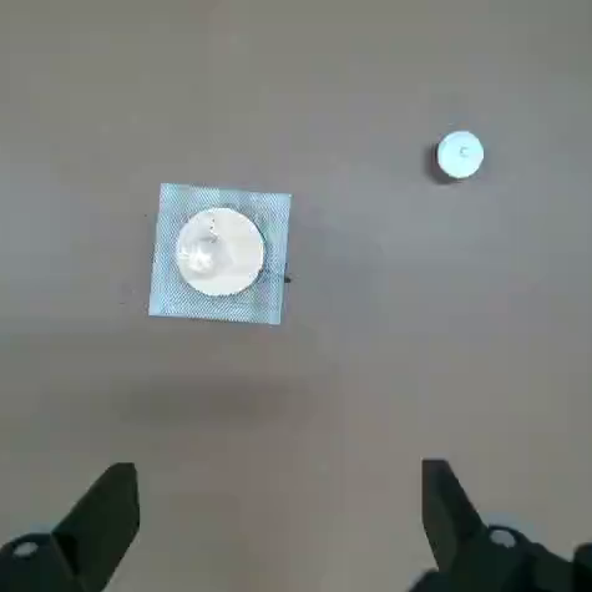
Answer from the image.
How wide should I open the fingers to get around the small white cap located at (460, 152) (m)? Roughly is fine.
0.05 m, roughly.
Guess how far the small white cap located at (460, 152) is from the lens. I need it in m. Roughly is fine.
Close to 0.55 m.
